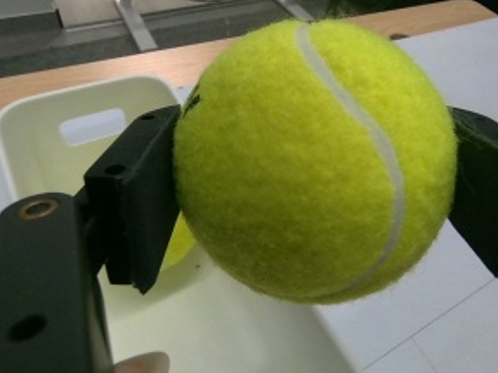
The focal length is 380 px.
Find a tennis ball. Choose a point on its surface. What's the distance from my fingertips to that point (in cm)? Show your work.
Where the fingertips would meet: at (301, 148), depth ≈ 10.8 cm
Tennis ball: at (316, 137), depth ≈ 7.3 cm
Forward = object depth - fingertip depth = 7.3 - 10.8 = -3.5 cm
Right of the fingertips ≈ 0.1 cm
Down from the fingertips ≈ -0.1 cm
Distance = sqrt(forward^2 + right^2 + down^2) = sqrt((-3.5)^2 + 0.1^2 + (-0.1)^2) = 3.5 cm
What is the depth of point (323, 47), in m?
0.078
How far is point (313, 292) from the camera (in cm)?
8.3
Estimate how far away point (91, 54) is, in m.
1.522
